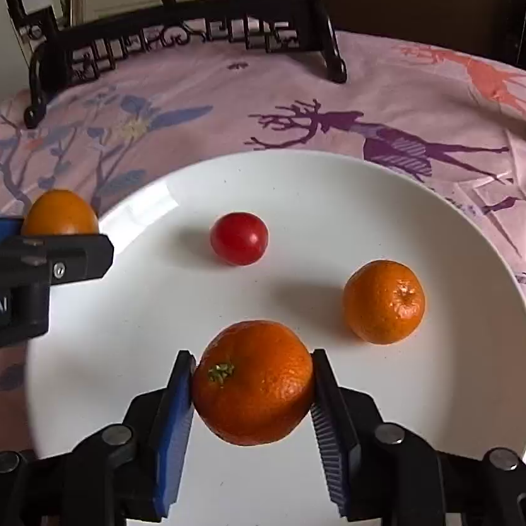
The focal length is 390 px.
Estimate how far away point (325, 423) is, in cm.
9.0
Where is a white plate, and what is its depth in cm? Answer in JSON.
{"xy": [461, 378], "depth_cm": 17.0}
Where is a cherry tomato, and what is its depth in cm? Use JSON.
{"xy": [239, 236], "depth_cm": 21.0}
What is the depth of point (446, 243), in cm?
20.9
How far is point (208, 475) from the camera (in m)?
0.15
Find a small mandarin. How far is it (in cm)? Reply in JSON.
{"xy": [384, 300], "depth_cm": 16.9}
